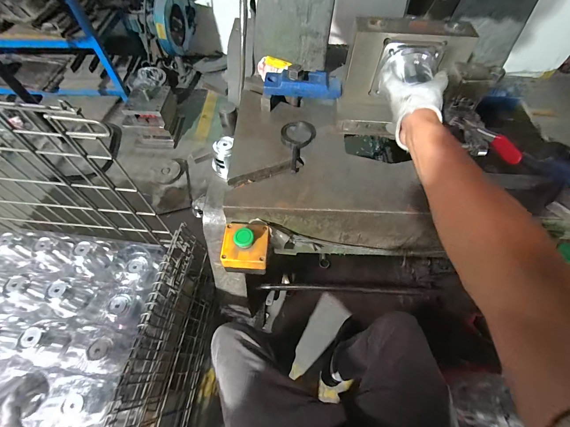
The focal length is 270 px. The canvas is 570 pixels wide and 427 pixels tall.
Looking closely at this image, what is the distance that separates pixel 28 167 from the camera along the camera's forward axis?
575 millimetres

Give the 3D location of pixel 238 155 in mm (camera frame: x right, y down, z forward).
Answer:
(-91, -112, 520)

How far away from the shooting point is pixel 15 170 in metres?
0.580

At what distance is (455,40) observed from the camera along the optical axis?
444mm

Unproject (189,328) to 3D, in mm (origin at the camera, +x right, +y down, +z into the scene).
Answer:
(-325, 392, 911)

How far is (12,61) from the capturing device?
1.578 meters

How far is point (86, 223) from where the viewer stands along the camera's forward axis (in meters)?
0.764

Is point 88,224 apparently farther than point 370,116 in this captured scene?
Yes

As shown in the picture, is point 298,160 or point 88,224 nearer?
point 298,160

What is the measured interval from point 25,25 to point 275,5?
139.2 centimetres

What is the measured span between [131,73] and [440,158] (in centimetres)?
190.5

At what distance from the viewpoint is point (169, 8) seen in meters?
1.301

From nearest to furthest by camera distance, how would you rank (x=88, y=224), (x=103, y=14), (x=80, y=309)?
(x=80, y=309) < (x=88, y=224) < (x=103, y=14)

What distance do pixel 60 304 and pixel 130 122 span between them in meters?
1.048

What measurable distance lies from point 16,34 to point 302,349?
1.872 metres

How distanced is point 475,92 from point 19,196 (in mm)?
984

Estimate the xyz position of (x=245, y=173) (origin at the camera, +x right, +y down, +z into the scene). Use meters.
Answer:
(-0.074, -0.075, 0.497)

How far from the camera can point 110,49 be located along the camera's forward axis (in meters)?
1.476

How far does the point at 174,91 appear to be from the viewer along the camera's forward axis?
159.4 cm

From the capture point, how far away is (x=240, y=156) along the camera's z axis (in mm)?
518

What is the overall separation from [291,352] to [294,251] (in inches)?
23.61

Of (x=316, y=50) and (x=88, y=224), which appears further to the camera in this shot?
(x=88, y=224)

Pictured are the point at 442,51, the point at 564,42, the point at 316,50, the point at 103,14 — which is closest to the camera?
the point at 442,51
